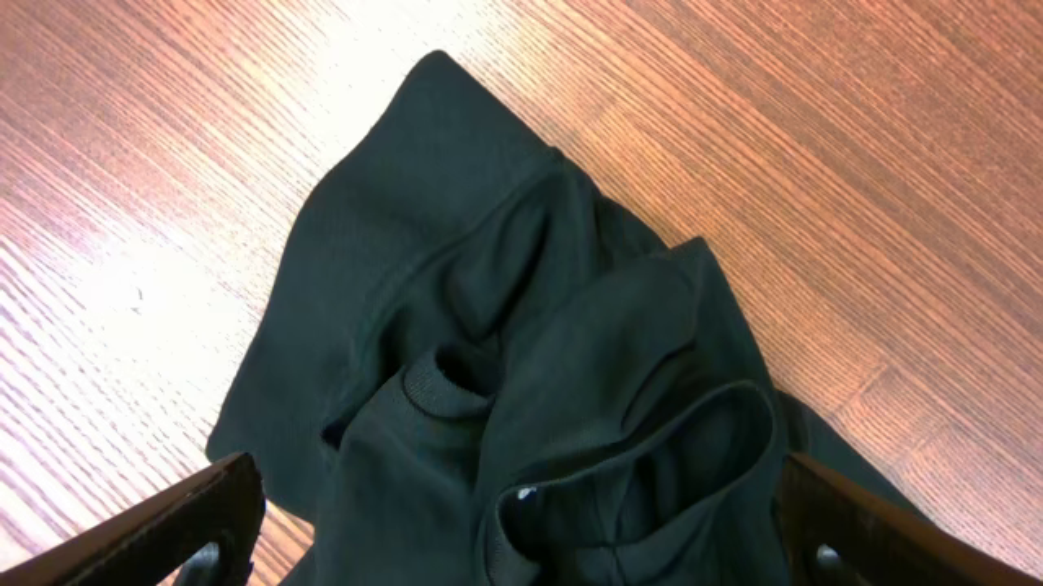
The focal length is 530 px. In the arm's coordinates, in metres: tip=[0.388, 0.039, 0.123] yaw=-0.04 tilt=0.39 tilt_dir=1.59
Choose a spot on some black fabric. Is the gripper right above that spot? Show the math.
Black fabric: at (506, 409)
Spot straight below the gripper: (526, 362)
Error right in the picture ≈ -0.007 m
Error up in the picture ≈ -0.016 m
Picture right, in the arm's axes = (cos(yaw), sin(yaw)) = (cos(-0.04), sin(-0.04)) = (0.999, -0.040)
Picture up, in the arm's axes = (-sin(yaw), cos(yaw)) = (0.040, 0.999)
Move = error right × picture right + error up × picture up = -0.007 × (0.999, -0.040) + (-0.016) × (0.040, 0.999) = (-0.008, -0.016) m
Goal = tip + move = (0.388, 0.039) + (-0.008, -0.016) = (0.380, 0.023) m
Length of the move = √((-0.008)² + (-0.016)²) = 0.018 m
Lined up (within 0.02 m)? 0.018 < 0.02, so yes
